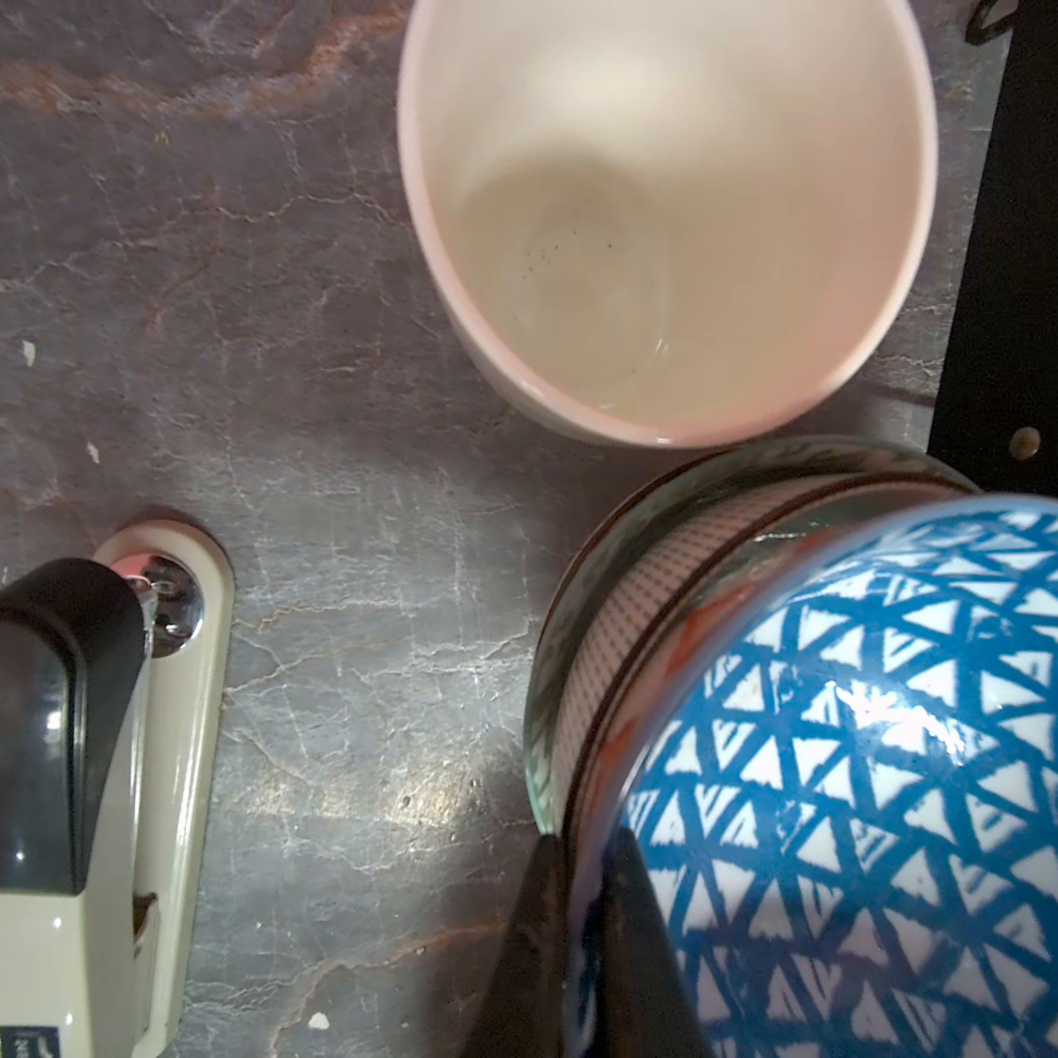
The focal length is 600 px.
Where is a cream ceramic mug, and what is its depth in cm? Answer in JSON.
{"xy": [622, 317], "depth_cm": 18.0}
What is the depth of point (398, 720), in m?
0.191
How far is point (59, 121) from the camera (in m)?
0.161
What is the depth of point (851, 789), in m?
0.144
